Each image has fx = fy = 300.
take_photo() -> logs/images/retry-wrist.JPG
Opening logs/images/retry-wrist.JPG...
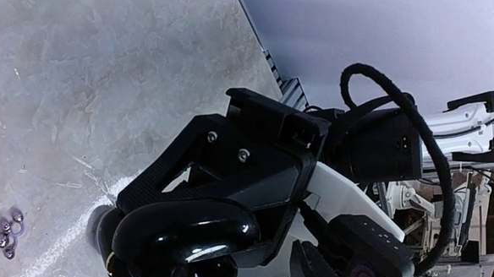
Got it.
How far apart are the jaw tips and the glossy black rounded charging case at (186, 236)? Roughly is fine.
2cm
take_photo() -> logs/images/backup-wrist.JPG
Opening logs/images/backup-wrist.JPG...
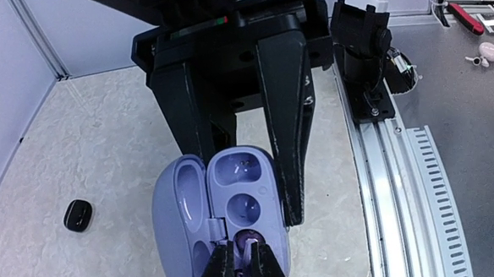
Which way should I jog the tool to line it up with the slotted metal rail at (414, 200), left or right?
Right
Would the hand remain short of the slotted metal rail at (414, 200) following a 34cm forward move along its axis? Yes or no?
No
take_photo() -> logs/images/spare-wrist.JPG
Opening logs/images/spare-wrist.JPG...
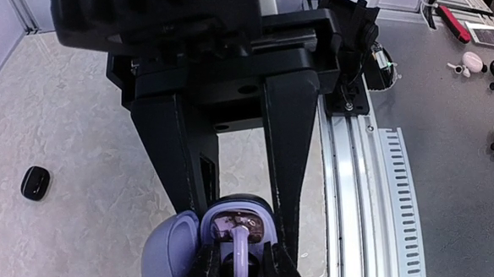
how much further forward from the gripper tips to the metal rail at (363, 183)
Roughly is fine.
22cm
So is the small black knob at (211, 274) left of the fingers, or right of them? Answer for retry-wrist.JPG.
Left
